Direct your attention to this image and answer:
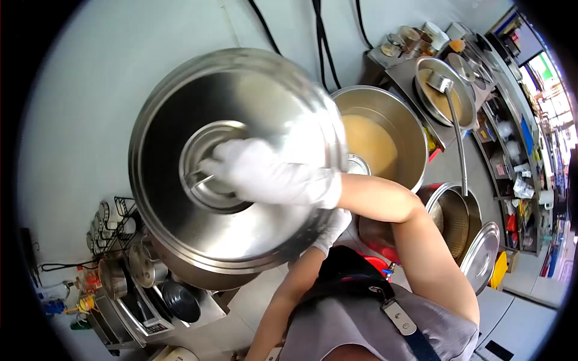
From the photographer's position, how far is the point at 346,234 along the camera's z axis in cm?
138.8

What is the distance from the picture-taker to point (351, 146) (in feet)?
2.709

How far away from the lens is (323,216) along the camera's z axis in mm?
337

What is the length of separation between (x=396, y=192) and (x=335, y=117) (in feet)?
0.566

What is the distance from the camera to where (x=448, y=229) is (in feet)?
2.386

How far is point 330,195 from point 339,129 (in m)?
0.144

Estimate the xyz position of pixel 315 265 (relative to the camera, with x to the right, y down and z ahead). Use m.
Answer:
(0.034, 0.174, 0.400)

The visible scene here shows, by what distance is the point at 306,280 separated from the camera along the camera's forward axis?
1.193ft

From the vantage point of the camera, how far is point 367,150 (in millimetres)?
786

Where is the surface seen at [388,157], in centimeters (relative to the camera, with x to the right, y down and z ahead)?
(38.7, -14.5, 74.9)

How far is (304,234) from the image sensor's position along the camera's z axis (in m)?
0.326

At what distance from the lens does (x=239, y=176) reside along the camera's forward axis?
213mm

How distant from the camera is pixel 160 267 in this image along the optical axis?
533mm

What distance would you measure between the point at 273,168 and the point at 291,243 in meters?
0.153

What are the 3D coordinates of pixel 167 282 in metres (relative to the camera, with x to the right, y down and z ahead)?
(-0.562, 0.393, 0.557)
